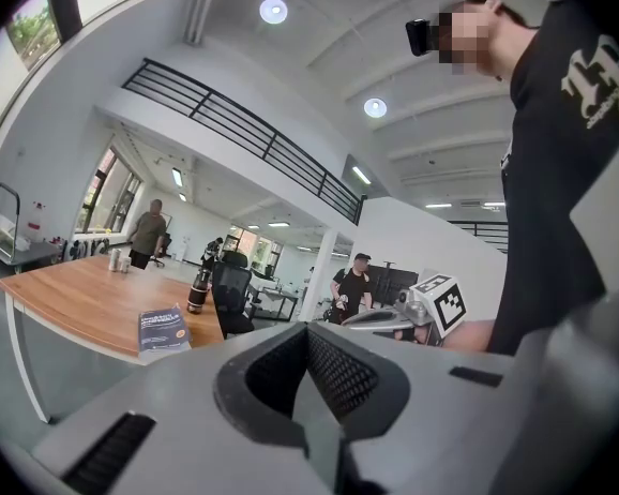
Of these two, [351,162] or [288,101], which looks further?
[351,162]

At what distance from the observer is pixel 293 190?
3.135m

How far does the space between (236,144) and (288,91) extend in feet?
7.467

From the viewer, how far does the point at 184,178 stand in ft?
12.352

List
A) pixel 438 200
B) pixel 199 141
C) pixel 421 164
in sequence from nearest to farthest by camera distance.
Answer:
pixel 199 141
pixel 421 164
pixel 438 200

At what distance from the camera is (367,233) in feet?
13.630

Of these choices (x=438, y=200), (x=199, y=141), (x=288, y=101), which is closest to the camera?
(x=199, y=141)

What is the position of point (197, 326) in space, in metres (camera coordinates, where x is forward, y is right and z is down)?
(0.653, -0.542, 0.390)

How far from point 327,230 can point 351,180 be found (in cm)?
296.1

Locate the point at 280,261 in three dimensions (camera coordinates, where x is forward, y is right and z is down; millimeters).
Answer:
(6309, -1159, 577)

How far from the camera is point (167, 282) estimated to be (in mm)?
988

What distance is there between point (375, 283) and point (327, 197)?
7.636ft

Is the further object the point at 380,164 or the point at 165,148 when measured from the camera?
the point at 380,164

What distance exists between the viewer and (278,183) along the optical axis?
2915mm

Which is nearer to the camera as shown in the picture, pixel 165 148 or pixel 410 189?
pixel 165 148

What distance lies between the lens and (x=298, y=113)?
326.8 cm

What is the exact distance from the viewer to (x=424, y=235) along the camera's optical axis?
3050 millimetres

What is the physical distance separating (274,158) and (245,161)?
0.685 m

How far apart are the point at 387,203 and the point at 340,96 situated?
3.463 m

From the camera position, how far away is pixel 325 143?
387.2cm

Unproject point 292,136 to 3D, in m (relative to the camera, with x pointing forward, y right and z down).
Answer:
(3.264, -0.369, -2.552)

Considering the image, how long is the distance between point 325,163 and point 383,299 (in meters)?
3.499

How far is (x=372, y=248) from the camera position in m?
3.893
